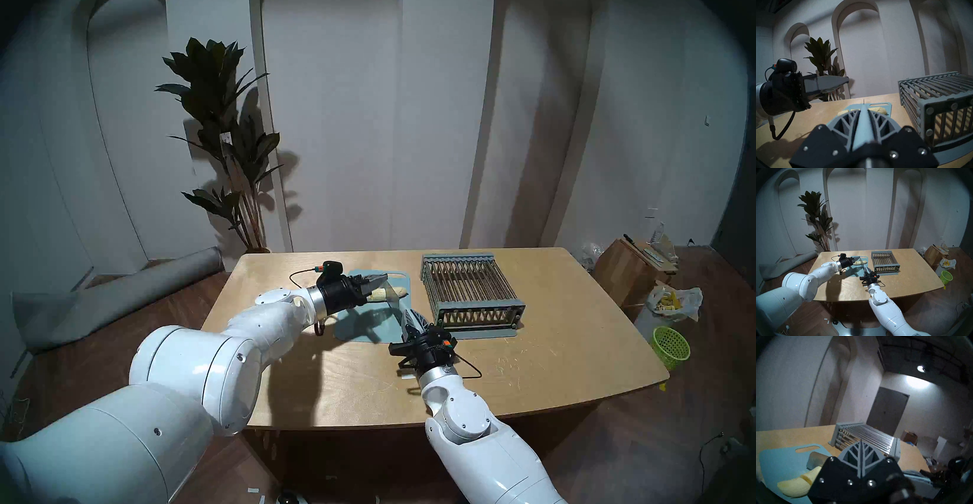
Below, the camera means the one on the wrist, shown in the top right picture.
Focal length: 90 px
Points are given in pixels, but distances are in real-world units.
Work out how far the spot at pixel (821, 53) is from the spot at pixel (879, 21). -> 108 centimetres
Estimate the camera's range to the spot at pixel (872, 17). -> 146 centimetres
I wonder if the spot at pixel (839, 48) is further away from the camera than the spot at pixel (800, 95). (Y/N) -> Y
The spot at pixel (872, 17) to the spot at pixel (800, 95), how far? -> 177 centimetres
How far does the spot at pixel (796, 133) sit from the spot at pixel (839, 48)? -> 161 centimetres
